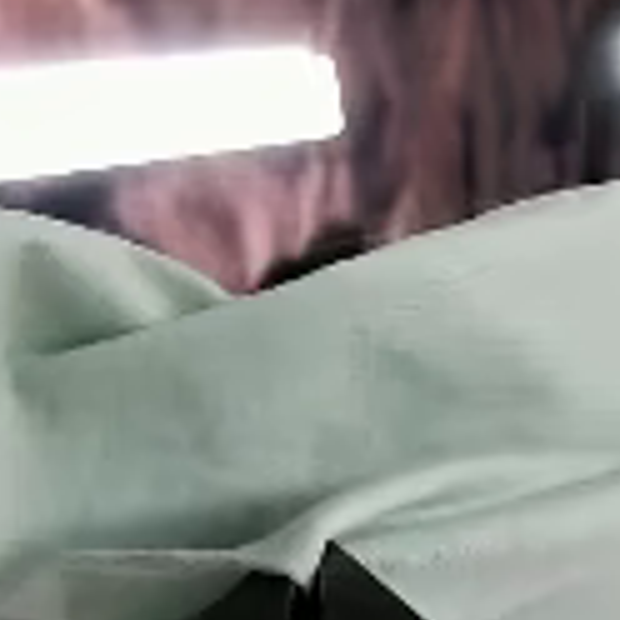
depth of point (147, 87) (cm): 25.7
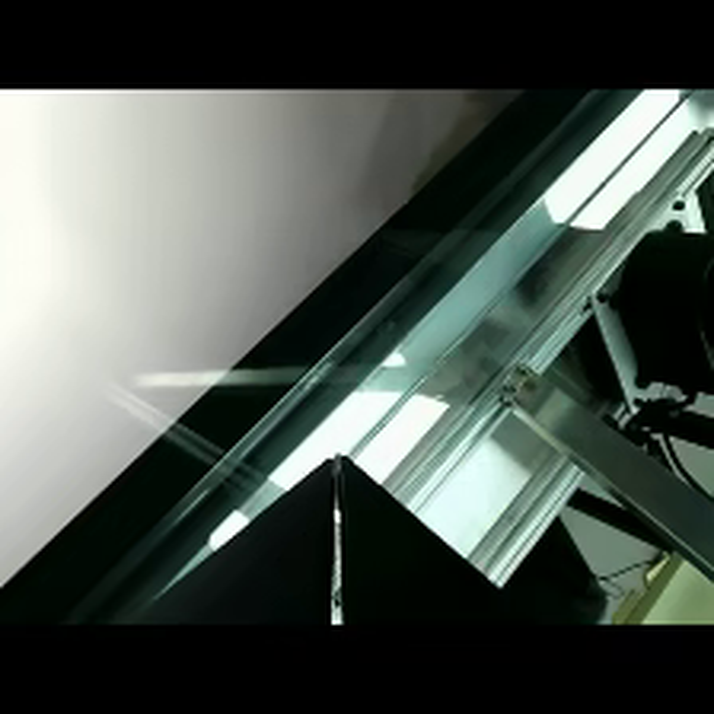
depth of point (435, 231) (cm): 55.3
